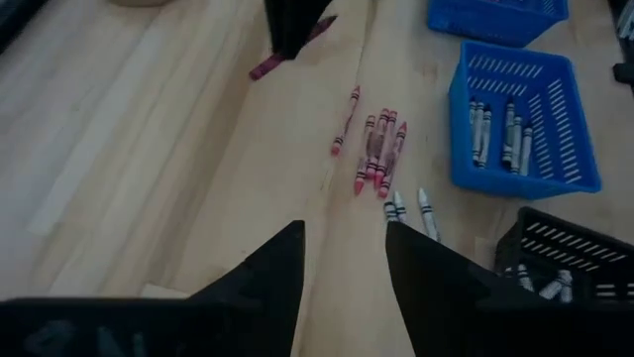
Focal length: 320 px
Turning the photo 90 degrees so its right edge becomes the bottom, would the thin grey paper-wrapped crayon at column 482, row 158 be below or above the gripper?
below
If the photo were read like a map with north at the top, which of the grey-white crayon at column 426, row 208 or the pinkish-red crayon at column 397, row 148 would be further north?
the pinkish-red crayon
